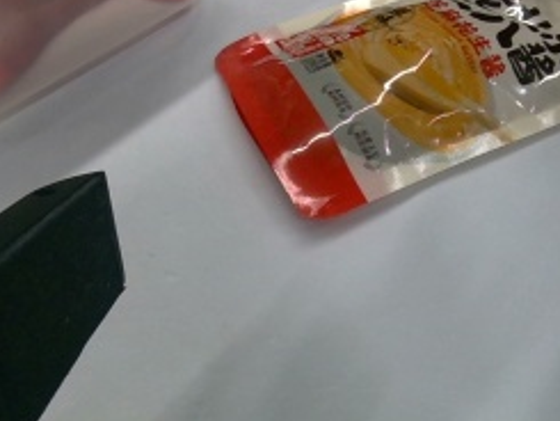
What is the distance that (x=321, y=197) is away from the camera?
155 mm

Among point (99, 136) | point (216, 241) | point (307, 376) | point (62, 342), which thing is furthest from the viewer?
point (99, 136)

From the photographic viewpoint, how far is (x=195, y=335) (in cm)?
14.4

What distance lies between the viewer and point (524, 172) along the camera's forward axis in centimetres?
16.7

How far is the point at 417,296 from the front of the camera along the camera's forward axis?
0.146 meters

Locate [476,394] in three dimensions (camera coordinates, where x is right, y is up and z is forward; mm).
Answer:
(54, -50, 131)

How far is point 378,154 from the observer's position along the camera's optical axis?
0.160 m

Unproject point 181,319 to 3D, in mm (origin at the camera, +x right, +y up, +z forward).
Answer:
(-28, -32, 147)

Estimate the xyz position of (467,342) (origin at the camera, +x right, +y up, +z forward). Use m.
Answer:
(0.054, -0.038, 0.138)

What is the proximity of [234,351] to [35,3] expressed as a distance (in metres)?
0.129

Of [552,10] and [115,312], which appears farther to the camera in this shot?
[552,10]

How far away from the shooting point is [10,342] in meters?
0.066

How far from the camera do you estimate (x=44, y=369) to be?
0.073m

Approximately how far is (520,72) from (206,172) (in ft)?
0.388

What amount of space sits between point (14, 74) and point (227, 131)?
0.249 feet

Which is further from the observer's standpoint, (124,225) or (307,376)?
(124,225)

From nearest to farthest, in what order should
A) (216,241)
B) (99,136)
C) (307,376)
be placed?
(307,376), (216,241), (99,136)

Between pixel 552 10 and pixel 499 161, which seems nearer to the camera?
pixel 499 161

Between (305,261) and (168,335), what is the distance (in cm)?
4.5

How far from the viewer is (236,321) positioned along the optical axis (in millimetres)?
146

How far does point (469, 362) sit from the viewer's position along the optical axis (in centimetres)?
13.5

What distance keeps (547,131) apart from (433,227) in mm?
63

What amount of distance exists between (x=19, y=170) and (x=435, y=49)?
5.98 inches
